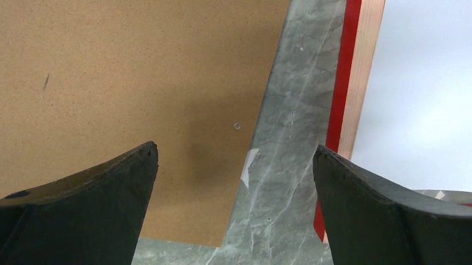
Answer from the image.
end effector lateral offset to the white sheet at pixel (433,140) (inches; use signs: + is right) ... 6.4
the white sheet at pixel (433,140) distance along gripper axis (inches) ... 1.8
